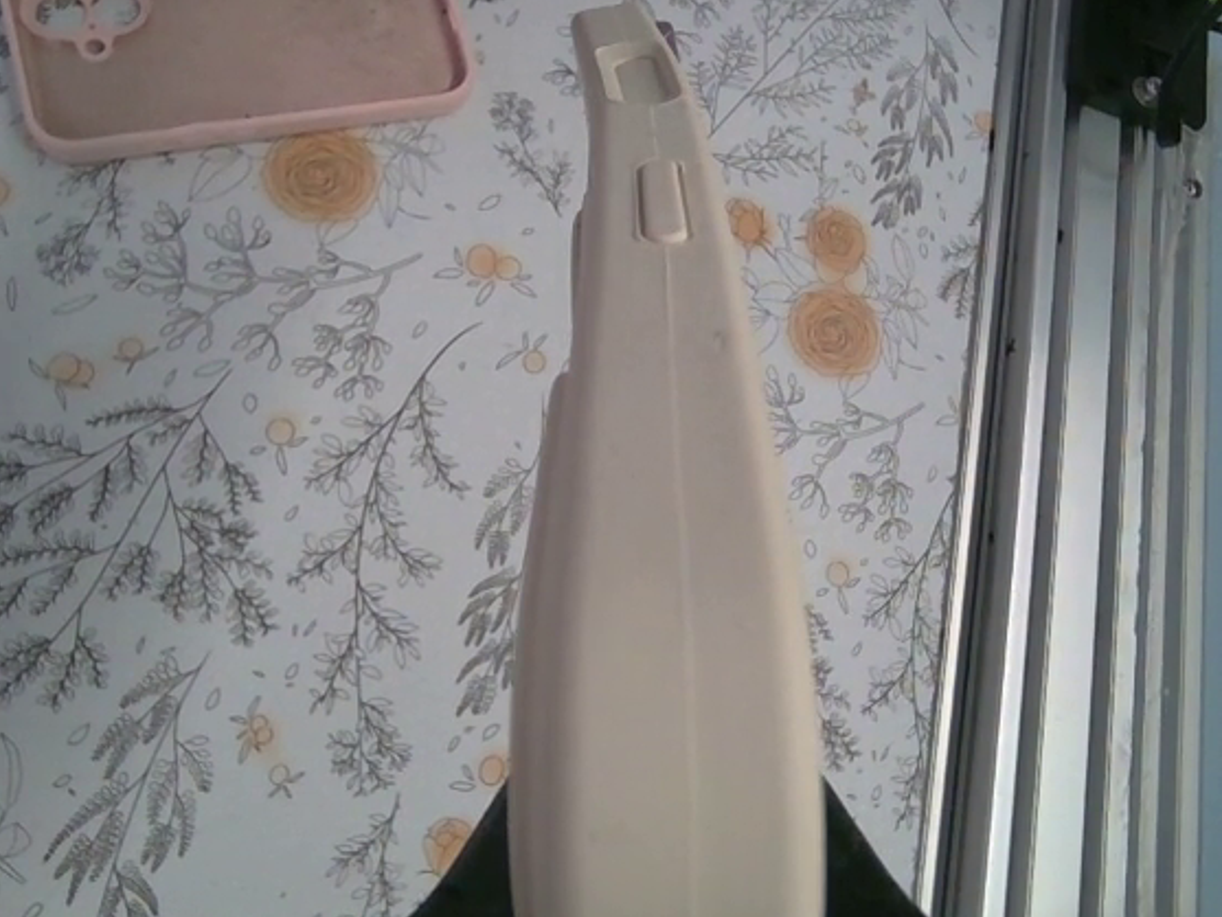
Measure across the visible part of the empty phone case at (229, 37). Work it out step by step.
Actual size ≈ 15.5 cm
Edge pixels: (13, 66), (457, 8)
Size in the image = √((457 − 13)² + (66 − 8)²) = 448 px
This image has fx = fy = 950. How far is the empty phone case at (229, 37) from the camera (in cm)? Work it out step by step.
Depth = focal length × actual size ÷ size in the image = 950 × 15.5 ÷ 448 = 32.9 cm
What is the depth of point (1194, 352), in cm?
41.9
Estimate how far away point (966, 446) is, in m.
0.381
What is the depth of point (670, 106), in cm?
9.6
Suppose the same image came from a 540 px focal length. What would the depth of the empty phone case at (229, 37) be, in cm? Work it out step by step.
Depth = focal length × actual size ÷ size in the image = 540 × 15.5 ÷ 448 = 18.7 cm
